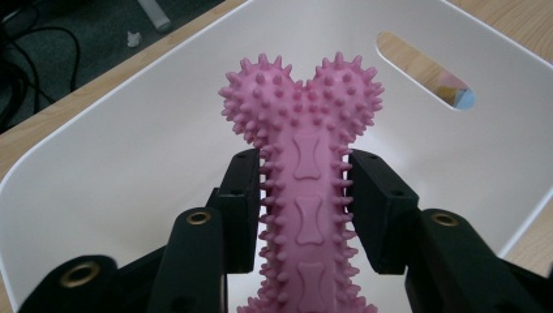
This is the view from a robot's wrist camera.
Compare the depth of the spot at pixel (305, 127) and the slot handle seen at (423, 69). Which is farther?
The slot handle seen at (423, 69) is the farther one.
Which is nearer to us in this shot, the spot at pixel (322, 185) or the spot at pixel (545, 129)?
Should be the spot at pixel (322, 185).
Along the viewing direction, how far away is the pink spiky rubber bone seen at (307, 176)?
It's 8.4 centimetres away.
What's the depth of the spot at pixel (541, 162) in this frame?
The depth is 14.5 centimetres.
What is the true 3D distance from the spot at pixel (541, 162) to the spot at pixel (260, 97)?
Best guess: 15.5 centimetres.
